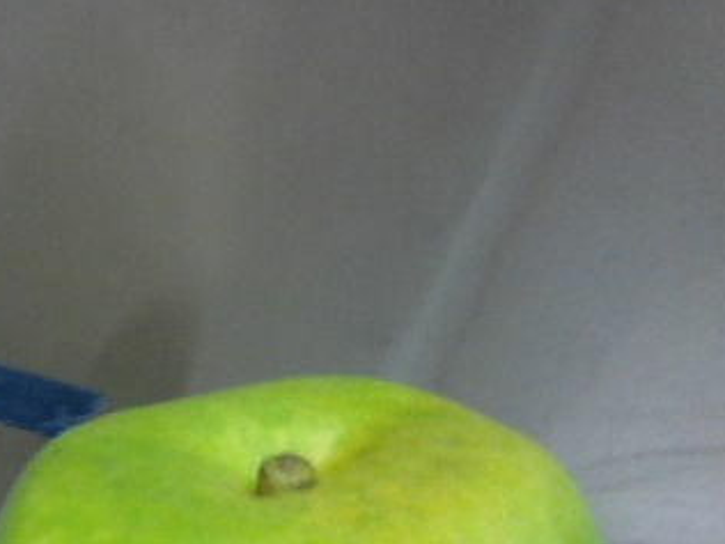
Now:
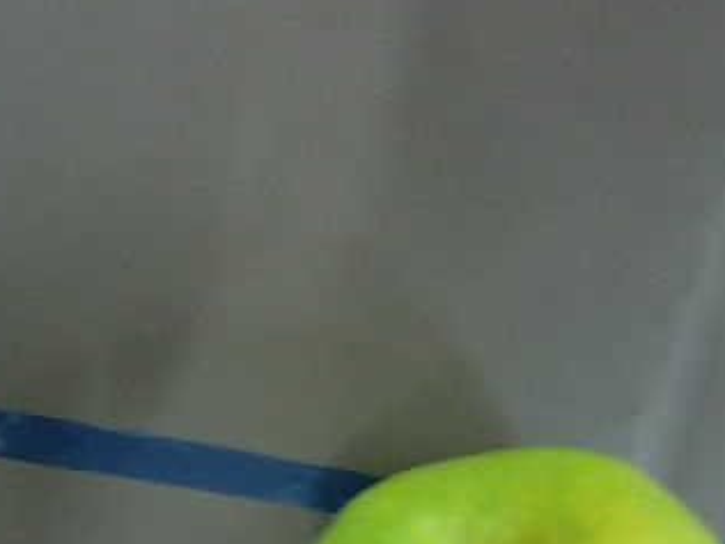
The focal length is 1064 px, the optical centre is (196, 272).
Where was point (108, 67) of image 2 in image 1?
out of view
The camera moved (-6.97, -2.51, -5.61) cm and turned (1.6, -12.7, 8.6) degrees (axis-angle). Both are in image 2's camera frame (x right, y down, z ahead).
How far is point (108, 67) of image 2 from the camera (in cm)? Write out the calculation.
Same point in image 1: out of view, so can't triangulate
Estimated depth ≈ 21.0 cm
